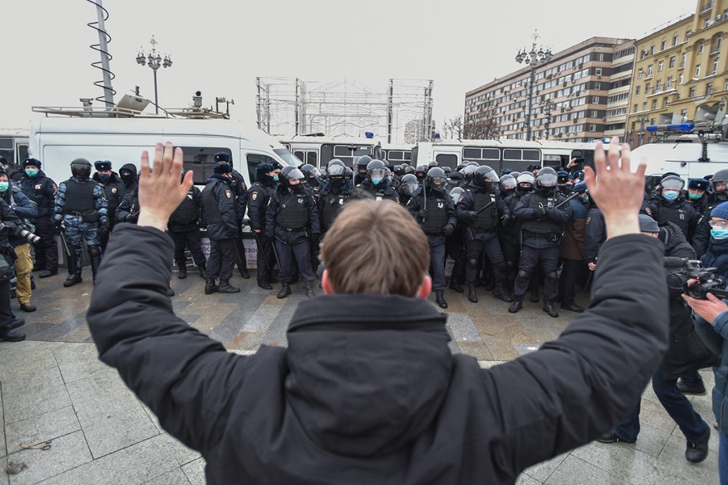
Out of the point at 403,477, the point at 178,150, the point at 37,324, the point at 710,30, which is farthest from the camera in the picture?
the point at 710,30

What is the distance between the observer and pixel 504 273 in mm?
6828

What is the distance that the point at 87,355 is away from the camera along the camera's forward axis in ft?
14.6

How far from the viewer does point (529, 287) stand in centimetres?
717

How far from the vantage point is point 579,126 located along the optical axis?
7068 centimetres

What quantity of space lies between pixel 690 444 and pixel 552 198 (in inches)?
144

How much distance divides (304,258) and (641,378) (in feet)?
19.0

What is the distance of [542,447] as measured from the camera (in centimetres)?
96

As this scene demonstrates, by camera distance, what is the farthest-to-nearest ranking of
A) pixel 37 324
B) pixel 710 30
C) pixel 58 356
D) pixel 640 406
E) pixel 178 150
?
pixel 710 30, pixel 37 324, pixel 58 356, pixel 640 406, pixel 178 150

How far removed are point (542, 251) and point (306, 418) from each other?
5751mm

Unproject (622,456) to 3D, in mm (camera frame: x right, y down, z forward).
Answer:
(1922, 1590, 3009)

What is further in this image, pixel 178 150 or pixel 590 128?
pixel 590 128

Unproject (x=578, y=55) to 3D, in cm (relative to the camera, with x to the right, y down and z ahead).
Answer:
(3730, -3243, 7037)

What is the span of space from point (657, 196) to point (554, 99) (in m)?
83.7

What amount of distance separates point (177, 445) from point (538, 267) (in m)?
5.70

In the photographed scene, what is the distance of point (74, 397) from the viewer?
12.0ft

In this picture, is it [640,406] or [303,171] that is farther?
[303,171]

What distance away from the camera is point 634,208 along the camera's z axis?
1.18 m

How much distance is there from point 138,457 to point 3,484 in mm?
790

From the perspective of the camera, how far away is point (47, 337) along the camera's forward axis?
4.92 m

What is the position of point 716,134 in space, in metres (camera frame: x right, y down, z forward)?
(8.93, -2.73, 10.26)

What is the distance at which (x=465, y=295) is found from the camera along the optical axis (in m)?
6.92
